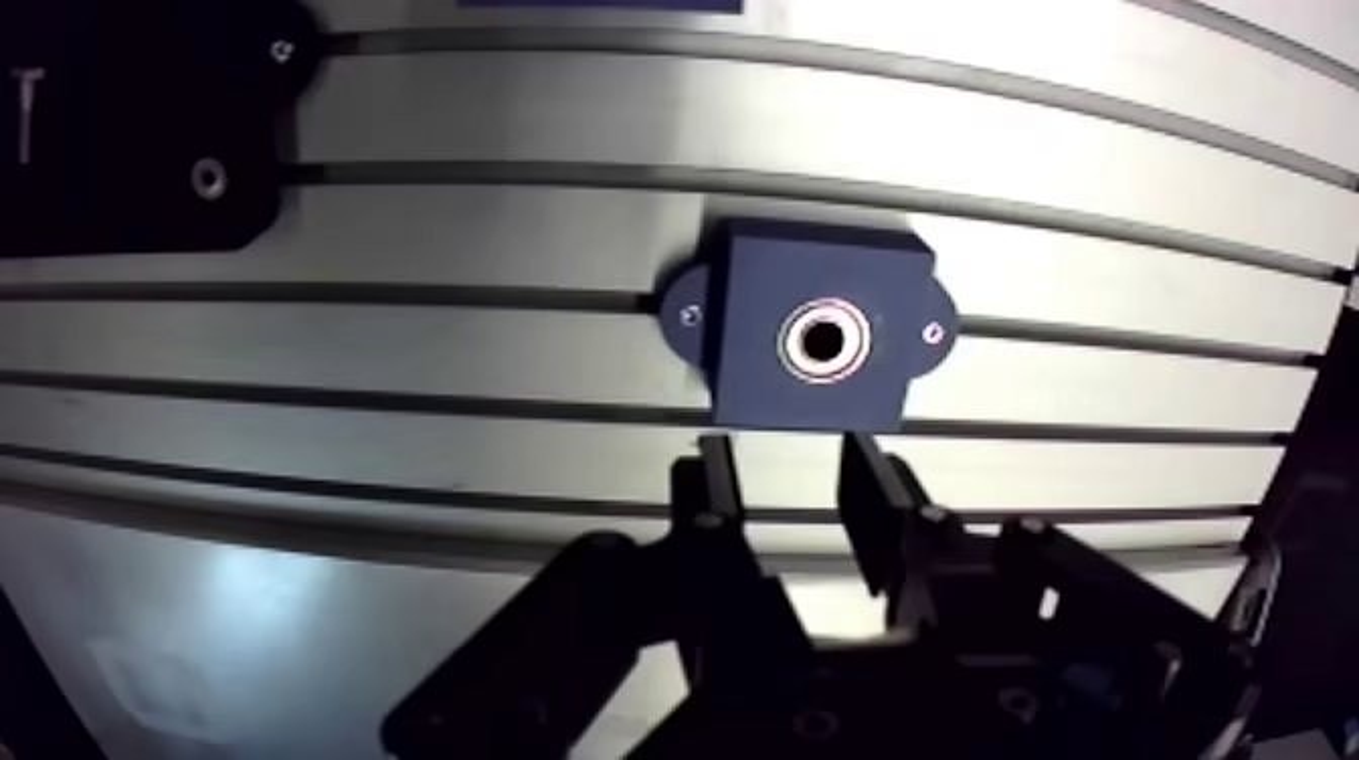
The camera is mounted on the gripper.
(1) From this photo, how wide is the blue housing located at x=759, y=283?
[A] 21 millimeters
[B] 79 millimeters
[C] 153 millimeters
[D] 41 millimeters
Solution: B
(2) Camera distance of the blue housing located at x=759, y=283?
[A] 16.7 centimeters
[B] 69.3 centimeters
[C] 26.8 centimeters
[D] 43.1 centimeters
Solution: C
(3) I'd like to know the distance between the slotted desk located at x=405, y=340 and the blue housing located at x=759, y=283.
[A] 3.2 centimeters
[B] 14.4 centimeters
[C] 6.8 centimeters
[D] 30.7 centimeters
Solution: B
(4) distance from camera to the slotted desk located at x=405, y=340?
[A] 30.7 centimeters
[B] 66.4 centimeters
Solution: A
